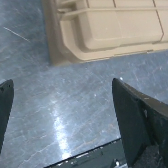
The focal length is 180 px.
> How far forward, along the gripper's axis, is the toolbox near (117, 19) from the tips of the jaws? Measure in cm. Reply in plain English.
The gripper's remaining advance to be level with the toolbox near (117, 19) is 14.8 cm.
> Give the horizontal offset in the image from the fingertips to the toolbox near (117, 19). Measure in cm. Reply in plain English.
Lining my fingers up with the toolbox near (117, 19) takes a sideways move of 8.4 cm right.
